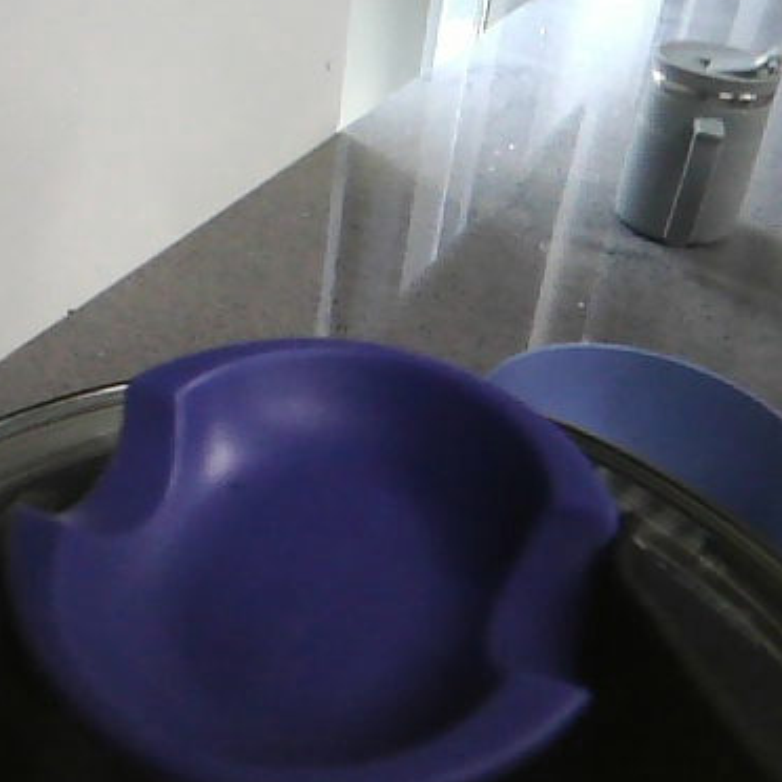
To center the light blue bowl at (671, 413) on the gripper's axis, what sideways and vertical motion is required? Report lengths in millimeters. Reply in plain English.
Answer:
To line the gripper up with the light blue bowl at (671, 413) in its own frame, it should move 175 millimeters right and 162 millimeters down.
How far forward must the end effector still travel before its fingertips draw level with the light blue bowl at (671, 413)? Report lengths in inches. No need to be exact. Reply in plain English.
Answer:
Projected onto the approach axis, the distance from the fingertips to the light blue bowl at (671, 413) comes to 13 inches.
